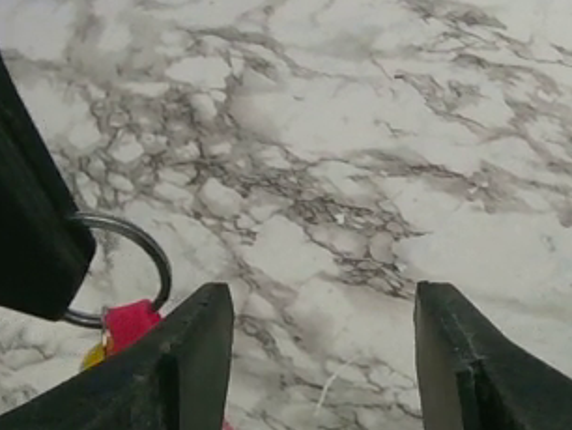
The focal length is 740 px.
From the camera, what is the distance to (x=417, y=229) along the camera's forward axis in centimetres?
44.8

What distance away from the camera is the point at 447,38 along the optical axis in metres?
0.574

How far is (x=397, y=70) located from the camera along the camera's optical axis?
0.558 metres

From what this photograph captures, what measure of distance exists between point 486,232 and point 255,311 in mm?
146

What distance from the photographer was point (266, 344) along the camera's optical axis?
41.0 cm

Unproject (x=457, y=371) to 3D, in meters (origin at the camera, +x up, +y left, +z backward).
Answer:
(-0.022, -0.024, -0.101)

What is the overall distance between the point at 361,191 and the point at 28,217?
0.356 m

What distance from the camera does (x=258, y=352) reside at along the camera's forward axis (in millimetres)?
408

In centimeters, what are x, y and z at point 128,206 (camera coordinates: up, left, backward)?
(0.6, 10.4, -50.2)

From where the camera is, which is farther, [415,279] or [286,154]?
[286,154]

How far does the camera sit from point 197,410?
0.393ft

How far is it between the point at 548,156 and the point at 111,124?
319mm

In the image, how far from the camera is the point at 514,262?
0.418 metres

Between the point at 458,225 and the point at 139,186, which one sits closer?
the point at 458,225

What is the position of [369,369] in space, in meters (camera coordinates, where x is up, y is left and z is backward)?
(-0.082, -0.045, -0.388)

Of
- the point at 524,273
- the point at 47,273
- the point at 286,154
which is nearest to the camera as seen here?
the point at 47,273

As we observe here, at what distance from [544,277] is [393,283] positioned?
86mm

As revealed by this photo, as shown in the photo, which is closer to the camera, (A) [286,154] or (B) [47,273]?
(B) [47,273]

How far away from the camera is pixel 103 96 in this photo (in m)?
0.591

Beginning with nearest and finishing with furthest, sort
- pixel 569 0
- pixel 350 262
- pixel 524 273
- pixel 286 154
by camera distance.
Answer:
pixel 524 273
pixel 350 262
pixel 286 154
pixel 569 0

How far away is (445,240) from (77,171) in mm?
265

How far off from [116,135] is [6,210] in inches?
17.05

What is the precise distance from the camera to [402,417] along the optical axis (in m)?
0.367
